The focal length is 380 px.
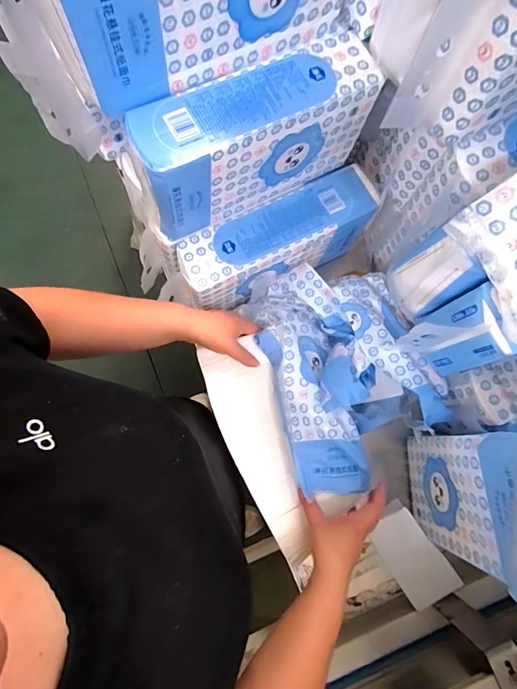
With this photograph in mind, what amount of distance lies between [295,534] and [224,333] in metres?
0.314

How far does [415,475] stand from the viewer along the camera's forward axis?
25.40 inches

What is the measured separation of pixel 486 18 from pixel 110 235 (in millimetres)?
1605

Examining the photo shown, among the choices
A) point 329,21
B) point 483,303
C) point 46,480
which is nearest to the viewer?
point 46,480

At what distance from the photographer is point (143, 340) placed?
496 millimetres

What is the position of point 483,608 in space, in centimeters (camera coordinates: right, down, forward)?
(35.5, 41.8, 60.2)

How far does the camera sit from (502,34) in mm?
337

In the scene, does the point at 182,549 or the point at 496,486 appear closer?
the point at 182,549

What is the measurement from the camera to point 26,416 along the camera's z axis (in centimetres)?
24.1

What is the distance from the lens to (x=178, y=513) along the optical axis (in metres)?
0.281

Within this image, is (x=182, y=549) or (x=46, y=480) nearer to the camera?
(x=46, y=480)

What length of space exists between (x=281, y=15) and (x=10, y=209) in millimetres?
1560

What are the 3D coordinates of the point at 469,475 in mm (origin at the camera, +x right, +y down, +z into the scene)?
(257, 160, 466)

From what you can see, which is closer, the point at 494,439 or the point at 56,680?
the point at 56,680

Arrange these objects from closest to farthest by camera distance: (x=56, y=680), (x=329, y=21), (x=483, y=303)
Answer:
(x=56, y=680)
(x=483, y=303)
(x=329, y=21)

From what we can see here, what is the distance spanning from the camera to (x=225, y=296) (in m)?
0.621

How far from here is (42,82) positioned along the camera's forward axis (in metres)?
0.466

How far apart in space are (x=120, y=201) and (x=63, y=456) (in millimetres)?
1576

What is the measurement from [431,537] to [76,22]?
75.8cm

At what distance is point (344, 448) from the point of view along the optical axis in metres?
0.576

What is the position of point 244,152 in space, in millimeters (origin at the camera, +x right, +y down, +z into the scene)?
(-18, -230, 454)

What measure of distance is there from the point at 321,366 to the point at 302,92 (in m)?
0.370

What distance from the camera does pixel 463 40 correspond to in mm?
357
